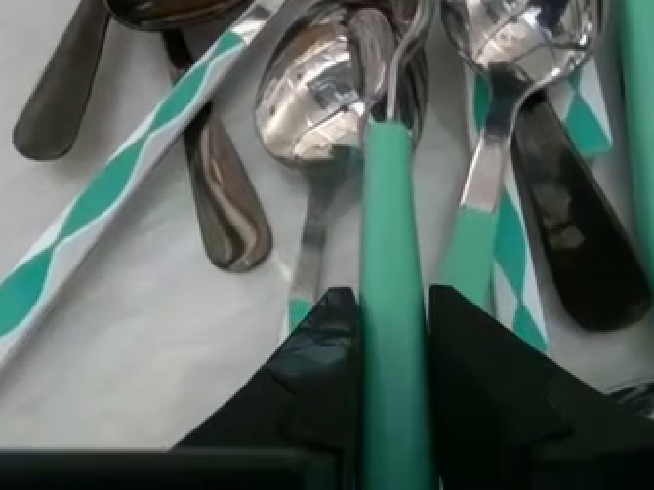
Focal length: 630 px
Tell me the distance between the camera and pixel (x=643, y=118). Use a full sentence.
Along the camera's viewing axis, pixel (x=643, y=118) is 0.144 meters out.

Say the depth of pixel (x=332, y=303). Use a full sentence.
As far as I can tell, pixel (x=332, y=303) is 0.095 meters from the camera.

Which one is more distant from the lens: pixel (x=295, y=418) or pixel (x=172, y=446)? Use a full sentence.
Of the pair pixel (x=295, y=418) and pixel (x=172, y=446), the one farther out is pixel (x=172, y=446).

